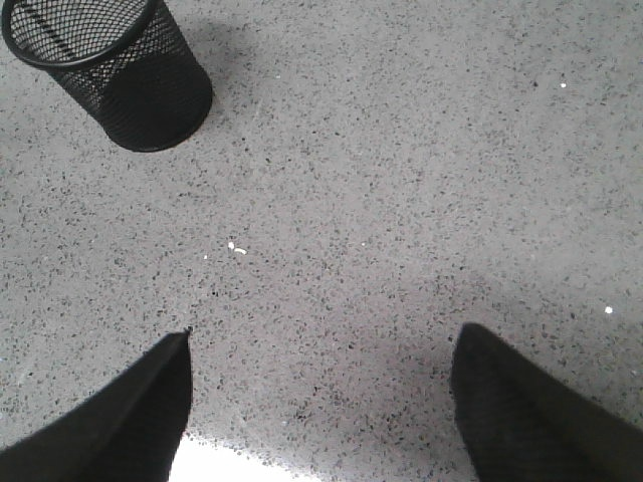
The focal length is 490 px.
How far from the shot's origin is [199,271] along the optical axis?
30.8cm

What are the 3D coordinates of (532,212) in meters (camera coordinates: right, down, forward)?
(0.124, -0.011, 0.295)

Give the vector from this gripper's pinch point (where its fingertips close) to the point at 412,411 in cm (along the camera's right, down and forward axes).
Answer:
(4.6, 6.5, 14.8)

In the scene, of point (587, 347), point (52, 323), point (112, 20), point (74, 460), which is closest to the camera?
point (74, 460)

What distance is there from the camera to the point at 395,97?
1.098ft

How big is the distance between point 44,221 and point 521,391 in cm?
33.6

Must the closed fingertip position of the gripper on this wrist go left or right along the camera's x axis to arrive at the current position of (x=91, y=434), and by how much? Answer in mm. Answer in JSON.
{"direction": "left", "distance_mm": 35}

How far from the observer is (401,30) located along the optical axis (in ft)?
1.16

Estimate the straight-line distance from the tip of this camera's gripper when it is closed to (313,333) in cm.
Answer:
17.1

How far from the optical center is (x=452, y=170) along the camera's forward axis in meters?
0.31

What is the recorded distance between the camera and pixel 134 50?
26.2 cm

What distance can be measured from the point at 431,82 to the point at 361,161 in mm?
75

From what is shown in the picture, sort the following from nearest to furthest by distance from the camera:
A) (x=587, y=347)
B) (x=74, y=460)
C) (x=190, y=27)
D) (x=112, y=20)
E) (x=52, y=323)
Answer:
(x=74, y=460) < (x=587, y=347) < (x=52, y=323) < (x=112, y=20) < (x=190, y=27)

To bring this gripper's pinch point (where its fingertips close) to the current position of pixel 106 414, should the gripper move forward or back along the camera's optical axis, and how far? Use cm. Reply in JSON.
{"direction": "back", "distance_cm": 3.9}

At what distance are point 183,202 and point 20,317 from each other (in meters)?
0.12

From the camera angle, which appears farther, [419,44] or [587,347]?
[419,44]

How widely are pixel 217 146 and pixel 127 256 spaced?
0.308ft

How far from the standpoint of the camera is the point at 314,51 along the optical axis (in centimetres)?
35.6

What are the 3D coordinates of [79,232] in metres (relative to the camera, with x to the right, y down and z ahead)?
(-0.162, 0.001, 0.327)

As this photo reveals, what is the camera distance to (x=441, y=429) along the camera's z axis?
26.0 centimetres

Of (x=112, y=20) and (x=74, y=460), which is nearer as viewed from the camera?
(x=74, y=460)

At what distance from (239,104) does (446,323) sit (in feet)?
0.67

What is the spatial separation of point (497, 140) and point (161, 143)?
0.730 ft

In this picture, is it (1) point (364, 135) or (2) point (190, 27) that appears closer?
(1) point (364, 135)

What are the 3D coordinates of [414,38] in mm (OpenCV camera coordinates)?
(63, -136, 349)

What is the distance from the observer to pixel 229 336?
291 mm

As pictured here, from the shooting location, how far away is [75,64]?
0.25m
